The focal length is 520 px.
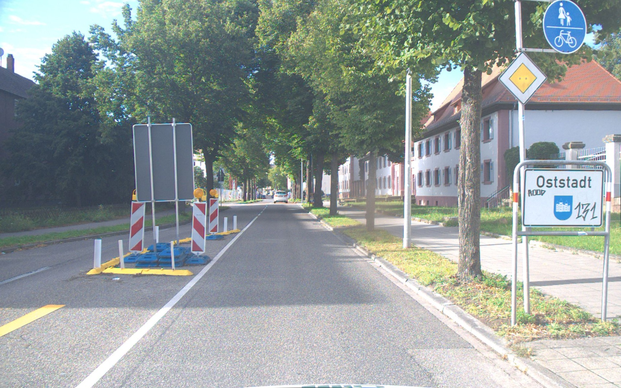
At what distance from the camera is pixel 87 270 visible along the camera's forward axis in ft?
33.4

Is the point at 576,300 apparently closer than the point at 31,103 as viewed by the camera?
Yes

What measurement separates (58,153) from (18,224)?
60.3 feet

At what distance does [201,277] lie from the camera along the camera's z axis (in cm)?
932

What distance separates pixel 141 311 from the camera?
6663 millimetres

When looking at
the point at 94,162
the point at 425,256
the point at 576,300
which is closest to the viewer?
the point at 576,300

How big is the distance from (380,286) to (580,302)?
3023 millimetres

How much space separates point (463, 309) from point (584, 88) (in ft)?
119

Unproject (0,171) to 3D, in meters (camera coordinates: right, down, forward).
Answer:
(-24.91, -1.48, 41.25)

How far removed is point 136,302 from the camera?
721cm

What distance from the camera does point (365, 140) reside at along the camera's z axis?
58.3ft

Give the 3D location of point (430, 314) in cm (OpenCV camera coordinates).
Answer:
(144, 148, 659)

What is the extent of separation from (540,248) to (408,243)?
3078mm

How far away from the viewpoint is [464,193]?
26.2 feet

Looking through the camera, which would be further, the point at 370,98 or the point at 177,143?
the point at 370,98

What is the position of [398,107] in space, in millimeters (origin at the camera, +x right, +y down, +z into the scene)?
(2608, -2481, 16390)

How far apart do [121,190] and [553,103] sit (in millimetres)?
31326

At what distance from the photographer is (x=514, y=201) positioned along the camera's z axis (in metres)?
5.62

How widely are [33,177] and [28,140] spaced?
2446 millimetres

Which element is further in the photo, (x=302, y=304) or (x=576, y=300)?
(x=302, y=304)

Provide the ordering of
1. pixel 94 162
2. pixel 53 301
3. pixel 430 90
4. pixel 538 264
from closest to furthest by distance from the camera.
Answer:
pixel 53 301 → pixel 538 264 → pixel 430 90 → pixel 94 162

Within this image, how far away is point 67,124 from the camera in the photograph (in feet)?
115

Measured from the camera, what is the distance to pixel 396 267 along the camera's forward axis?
10.2 metres
